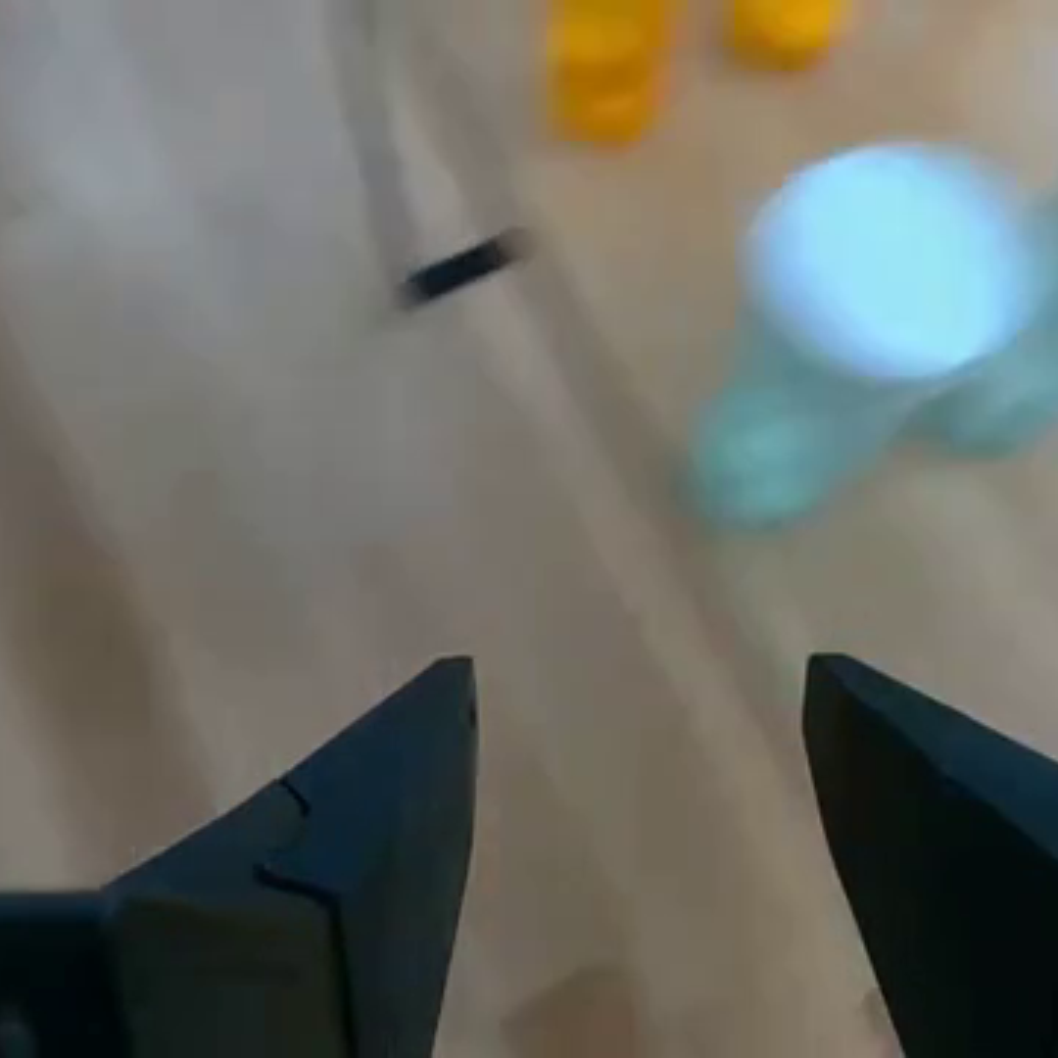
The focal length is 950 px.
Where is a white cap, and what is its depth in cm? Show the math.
Position in the image: (889, 274)
Edge pixels: (758, 309), (1017, 222)
Apparent span = √((1017 - 758)² + (309 - 222)²) = 273 px
Actual span ≈ 2.8 cm
Distance from the camera = focal length × actual span / apparent span = 950 × 2.8 / 273 = 9.7 cm
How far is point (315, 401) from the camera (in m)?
0.31
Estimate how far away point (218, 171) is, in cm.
33.0
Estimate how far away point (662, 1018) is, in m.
0.26
